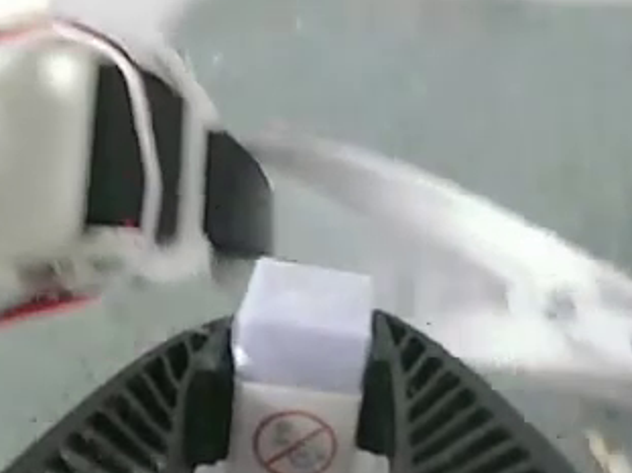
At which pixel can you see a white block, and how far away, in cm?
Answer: 291,455, 12 centimetres
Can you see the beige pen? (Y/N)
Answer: N
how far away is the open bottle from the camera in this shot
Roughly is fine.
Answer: Open bottle not visible
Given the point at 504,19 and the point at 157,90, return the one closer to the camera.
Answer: The point at 157,90
